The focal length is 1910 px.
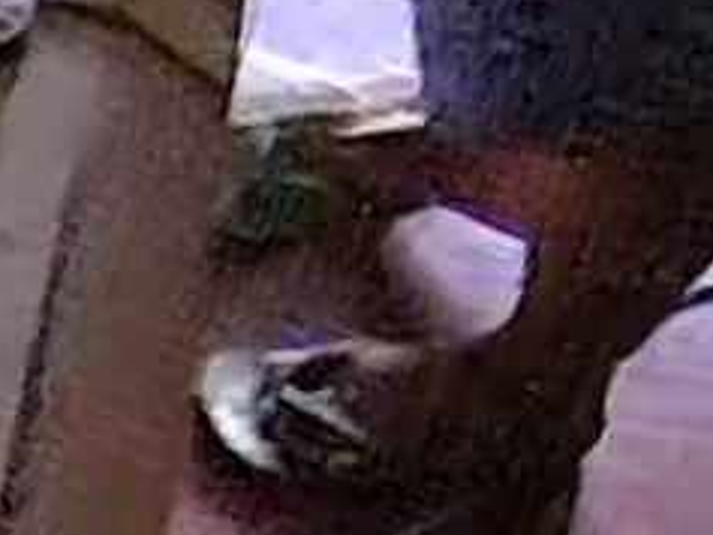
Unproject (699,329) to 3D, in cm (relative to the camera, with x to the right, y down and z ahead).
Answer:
(23.8, 4.3, 136.6)

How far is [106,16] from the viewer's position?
0.49 metres

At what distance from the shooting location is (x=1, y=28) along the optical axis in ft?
1.55

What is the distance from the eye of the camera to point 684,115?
3.451 ft

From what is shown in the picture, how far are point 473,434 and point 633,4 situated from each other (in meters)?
0.27

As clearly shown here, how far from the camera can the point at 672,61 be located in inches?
39.20

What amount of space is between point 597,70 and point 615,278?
0.20 meters

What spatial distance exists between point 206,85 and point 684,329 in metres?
0.91

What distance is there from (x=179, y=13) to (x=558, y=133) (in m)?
0.54

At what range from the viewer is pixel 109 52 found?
490 mm

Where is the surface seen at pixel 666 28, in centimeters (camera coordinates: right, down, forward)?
(15.1, -11.7, 96.0)

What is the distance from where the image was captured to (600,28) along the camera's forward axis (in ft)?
3.10

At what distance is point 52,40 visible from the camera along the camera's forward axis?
47.9 cm

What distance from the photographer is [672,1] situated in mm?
943

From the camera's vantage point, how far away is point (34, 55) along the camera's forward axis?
47.7 cm

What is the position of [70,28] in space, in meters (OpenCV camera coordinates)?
(-0.073, -0.061, 0.483)
